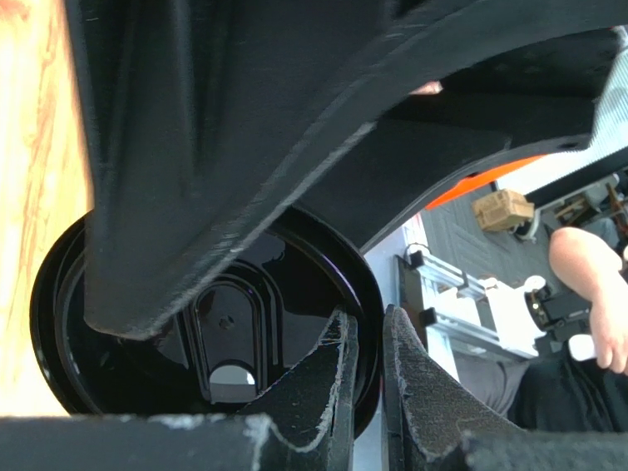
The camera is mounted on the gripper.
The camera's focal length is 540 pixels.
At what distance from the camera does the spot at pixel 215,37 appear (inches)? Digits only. 4.0
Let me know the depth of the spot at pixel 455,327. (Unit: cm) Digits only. 93.1
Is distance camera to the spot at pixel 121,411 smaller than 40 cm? yes
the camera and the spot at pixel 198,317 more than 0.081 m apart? yes
